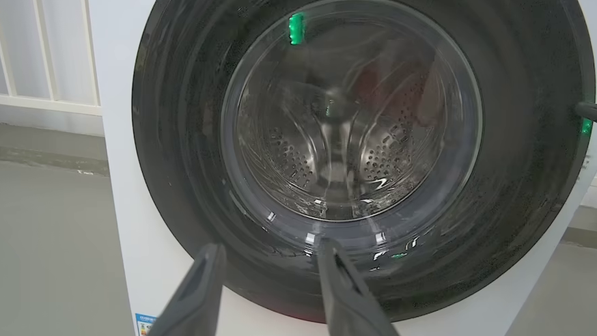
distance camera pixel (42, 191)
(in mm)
1057 millimetres.
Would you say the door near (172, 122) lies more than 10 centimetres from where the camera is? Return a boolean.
True
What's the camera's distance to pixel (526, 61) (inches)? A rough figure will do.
12 inches.
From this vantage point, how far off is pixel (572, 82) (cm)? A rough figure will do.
30 centimetres.
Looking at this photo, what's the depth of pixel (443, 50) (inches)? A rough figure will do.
13 inches.
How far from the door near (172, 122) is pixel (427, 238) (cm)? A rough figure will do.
32 centimetres.
